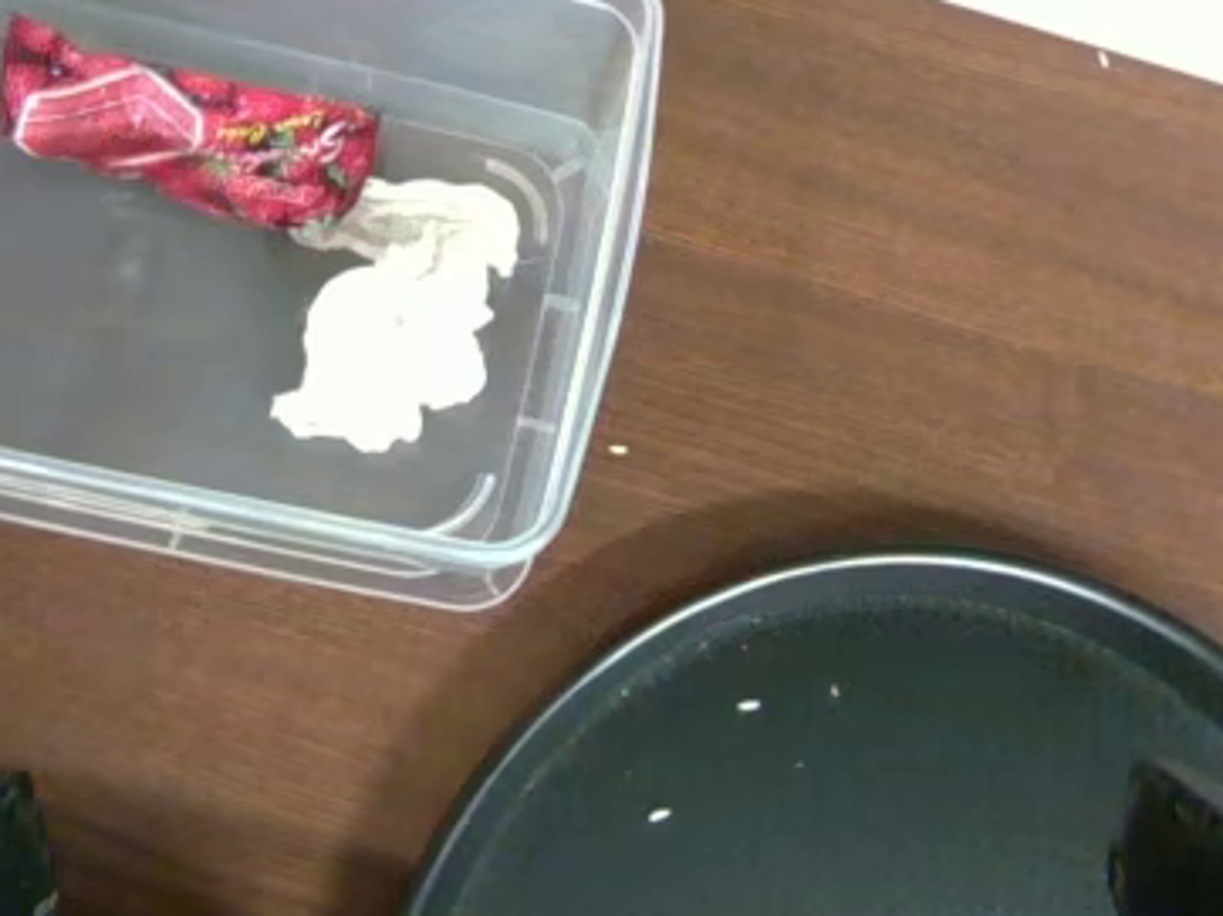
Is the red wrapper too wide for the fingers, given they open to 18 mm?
Yes
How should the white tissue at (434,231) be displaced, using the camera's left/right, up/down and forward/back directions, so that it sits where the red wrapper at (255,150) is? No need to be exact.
Left 64 mm / up 30 mm / forward 9 mm
